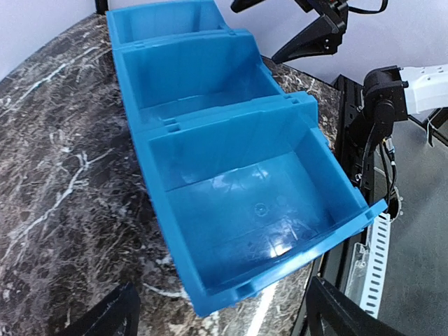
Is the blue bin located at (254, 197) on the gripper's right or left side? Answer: right
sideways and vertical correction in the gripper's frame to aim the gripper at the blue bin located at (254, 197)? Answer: right: 4.3 cm; down: 6.9 cm
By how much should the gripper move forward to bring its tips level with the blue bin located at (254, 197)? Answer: about 20.0 cm
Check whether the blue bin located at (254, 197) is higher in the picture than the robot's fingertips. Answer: yes
